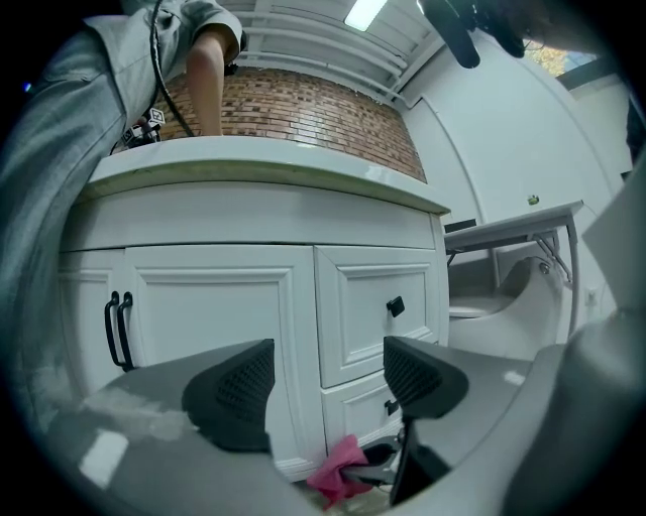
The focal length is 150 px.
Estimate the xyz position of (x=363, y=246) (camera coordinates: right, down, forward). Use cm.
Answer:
(6.6, -2.2, 25.2)

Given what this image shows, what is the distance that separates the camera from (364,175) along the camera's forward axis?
0.717 feet

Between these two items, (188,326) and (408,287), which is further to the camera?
(408,287)

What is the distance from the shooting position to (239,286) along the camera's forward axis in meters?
0.18

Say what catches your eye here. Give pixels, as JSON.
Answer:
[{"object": "cloth", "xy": [338, 476]}]

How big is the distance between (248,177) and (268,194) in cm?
3.8

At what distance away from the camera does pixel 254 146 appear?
16.6 cm

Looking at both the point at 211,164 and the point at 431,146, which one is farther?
the point at 431,146

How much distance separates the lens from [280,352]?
0.19 meters

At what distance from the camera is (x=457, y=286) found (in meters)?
0.74

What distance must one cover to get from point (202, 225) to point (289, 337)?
7.71 inches

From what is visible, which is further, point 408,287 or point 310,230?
point 408,287

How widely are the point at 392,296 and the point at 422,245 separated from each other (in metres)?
0.14

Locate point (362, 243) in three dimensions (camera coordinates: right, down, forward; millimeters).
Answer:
(64, -27, 252)

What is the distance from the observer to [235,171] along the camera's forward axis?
0.567ft

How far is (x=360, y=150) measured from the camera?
2.711 feet

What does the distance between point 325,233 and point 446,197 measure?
0.34m

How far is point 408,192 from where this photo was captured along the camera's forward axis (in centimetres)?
25.3
